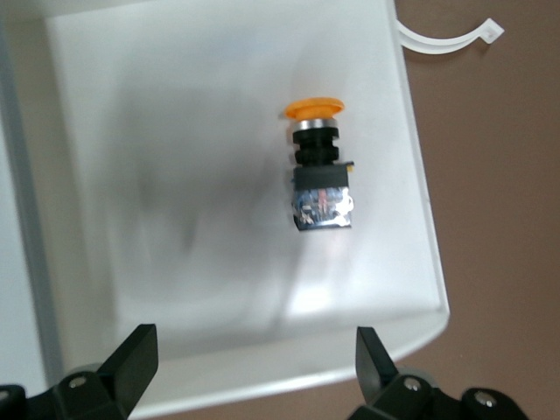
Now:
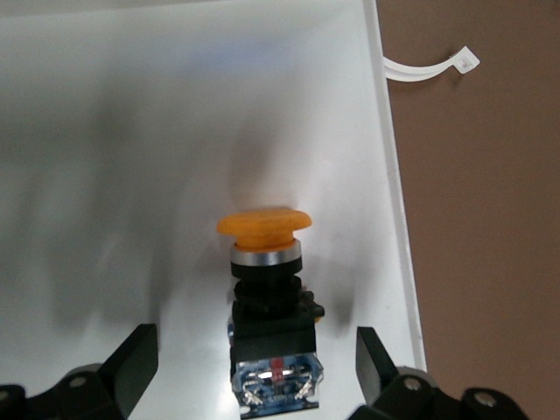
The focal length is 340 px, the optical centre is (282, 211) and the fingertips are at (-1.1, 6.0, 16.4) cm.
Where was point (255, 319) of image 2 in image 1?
[307, 165]
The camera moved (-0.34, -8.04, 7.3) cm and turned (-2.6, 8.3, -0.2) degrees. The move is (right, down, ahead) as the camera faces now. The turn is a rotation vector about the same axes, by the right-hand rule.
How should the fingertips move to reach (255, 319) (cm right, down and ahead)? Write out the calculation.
In image 1: (307, 165)
Lens distortion: small
With the camera's turn undone = (307, 165) rotated by (2.6, -8.3, 0.2) degrees = (258, 149)
Parallax in y = 149 - 319 = -170 px
Pixels from centre = 149 - 211 = -62 px
Depth = (focal length * move down - pixels from centre * move ahead) / parallax = (340 * (-8.04) - (-62) * 7.3) / (-170) = (-2733.6 - (-452.6)) / (-170) = -2281 / (-170) = 13.4 cm
Right of the camera = (x - centre x) * depth / focal length = (255 - 282) * 13.4 / 340 = -1.1 cm
Down from the camera = (y - centre y) * depth / focal length = (319 - 211) * 13.4 / 340 = 4.3 cm
From the fingertips = (right, down, depth) - fingertips = (-1.1, 4.3, 13.4) - (-1.1, 6.0, 16.4) = (0.0, -1.7, -3.0) cm
Is that point where the fingertips would close? no
